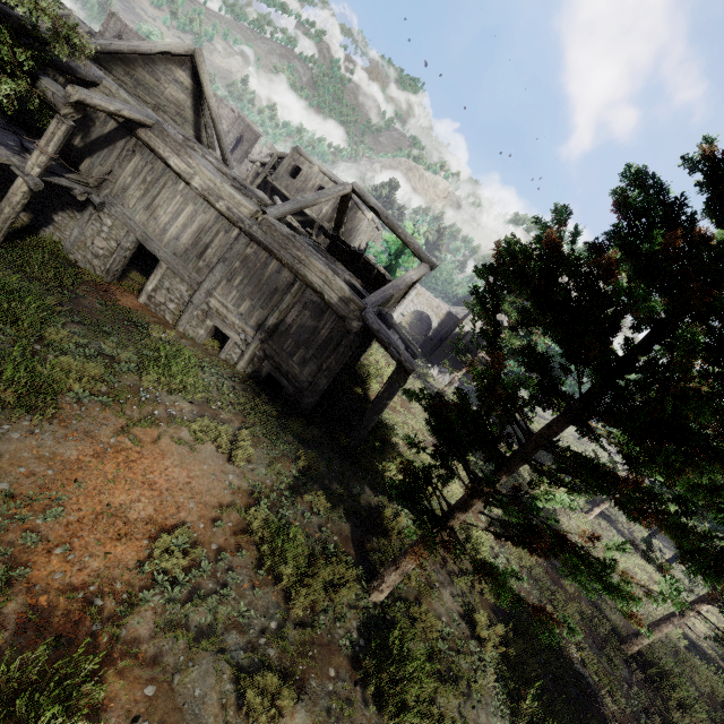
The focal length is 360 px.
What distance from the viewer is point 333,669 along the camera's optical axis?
227 inches

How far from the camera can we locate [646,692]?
10.5 meters

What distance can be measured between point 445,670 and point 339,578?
263 cm

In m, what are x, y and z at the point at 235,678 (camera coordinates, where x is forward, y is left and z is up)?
(4.95, 1.72, -4.32)

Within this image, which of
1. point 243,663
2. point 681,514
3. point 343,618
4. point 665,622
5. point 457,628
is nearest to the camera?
point 681,514

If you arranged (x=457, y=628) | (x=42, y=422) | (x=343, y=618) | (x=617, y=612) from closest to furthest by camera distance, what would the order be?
1. (x=42, y=422)
2. (x=343, y=618)
3. (x=457, y=628)
4. (x=617, y=612)

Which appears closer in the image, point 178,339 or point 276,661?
point 276,661

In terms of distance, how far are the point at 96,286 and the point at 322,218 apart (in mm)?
17856

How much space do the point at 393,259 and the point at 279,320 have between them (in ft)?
62.1

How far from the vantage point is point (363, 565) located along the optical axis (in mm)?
8078

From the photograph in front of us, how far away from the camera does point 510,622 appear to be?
9.31 m

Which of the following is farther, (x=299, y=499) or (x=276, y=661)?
(x=299, y=499)

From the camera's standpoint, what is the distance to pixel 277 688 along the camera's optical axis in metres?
5.01

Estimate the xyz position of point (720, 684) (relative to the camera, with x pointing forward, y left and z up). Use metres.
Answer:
(12.50, -12.36, -11.15)

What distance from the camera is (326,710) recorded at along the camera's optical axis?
17.2 ft

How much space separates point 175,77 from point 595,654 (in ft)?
87.4

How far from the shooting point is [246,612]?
5.76m

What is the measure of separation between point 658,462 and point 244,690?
6.01m

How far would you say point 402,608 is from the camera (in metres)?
7.58

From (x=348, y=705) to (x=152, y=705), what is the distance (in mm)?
2826

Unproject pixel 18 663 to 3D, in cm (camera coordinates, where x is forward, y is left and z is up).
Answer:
(370, 350, -308)

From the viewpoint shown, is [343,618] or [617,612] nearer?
[343,618]

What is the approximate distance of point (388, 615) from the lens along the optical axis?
728 centimetres
